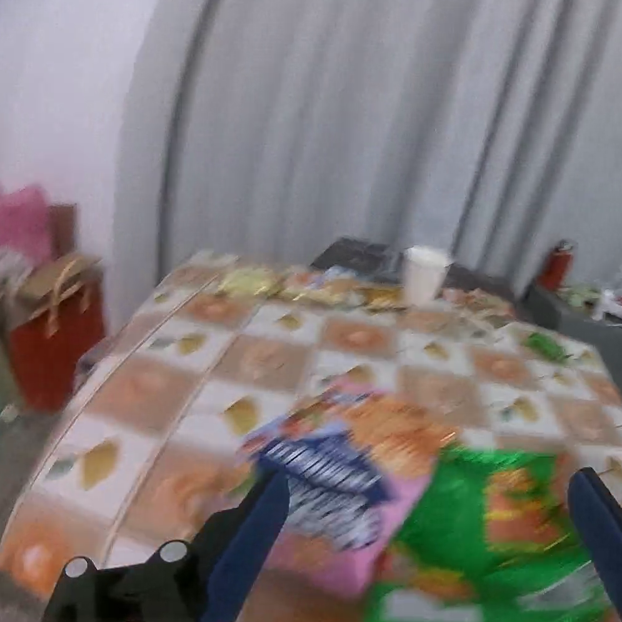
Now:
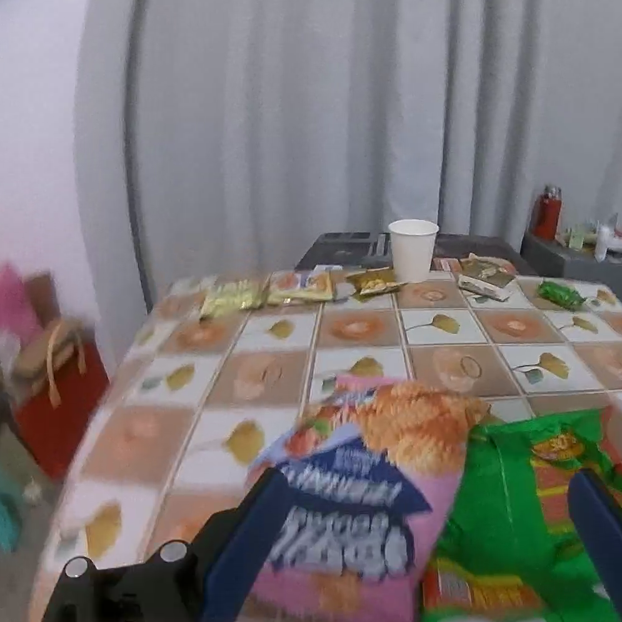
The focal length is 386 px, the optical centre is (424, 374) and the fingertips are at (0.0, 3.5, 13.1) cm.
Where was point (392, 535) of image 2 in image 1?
[363, 515]
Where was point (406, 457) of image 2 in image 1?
[384, 457]
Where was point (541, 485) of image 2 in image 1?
[488, 509]
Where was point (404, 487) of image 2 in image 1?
[380, 479]
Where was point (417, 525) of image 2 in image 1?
[385, 512]
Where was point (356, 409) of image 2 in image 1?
[346, 408]
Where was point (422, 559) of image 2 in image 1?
[383, 541]
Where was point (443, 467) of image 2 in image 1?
[413, 473]
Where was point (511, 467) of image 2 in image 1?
[468, 488]
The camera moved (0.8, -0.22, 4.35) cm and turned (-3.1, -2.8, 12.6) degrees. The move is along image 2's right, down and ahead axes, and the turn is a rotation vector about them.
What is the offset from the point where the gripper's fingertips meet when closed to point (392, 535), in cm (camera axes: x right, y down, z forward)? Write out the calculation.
In image 1: (363, 515)
Lens distortion: small
Without the rotation = (363, 515) rotated by (3.1, 2.8, -12.6) degrees = (412, 499)
Parallax in y = 499 - 535 = -36 px
Pixels from centre = 499 - 374 = 125 px
Depth = (focal length · move down - pixels from centre · move ahead) / parallax = (386 · (-0.22) - 125 · 4.35) / (-36) = (-84.92 - 543.75) / (-36) = -628.67 / (-36) = 17.5 cm
Right of the camera ≈ -1.6 cm
Down from the camera ≈ 7.8 cm
Offset = (right, down, depth) - fingertips = (-1.6, 7.8, 17.5) - (0.0, 3.5, 13.1) = (-1.6, 4.3, 4.4) cm
Would the fingertips close on that exact spot? no
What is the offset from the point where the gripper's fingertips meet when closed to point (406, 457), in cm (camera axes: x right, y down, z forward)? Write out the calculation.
In image 1: (384, 457)
Lens distortion: too large to triangulate
Depth ≈ 24.0 cm
Right of the camera ≈ -1.2 cm
Down from the camera ≈ 5.3 cm
Offset = (right, down, depth) - fingertips = (-1.2, 5.3, 24.0) - (0.0, 3.5, 13.1) = (-1.2, 1.8, 10.9) cm
Would the fingertips close on that exact spot? no
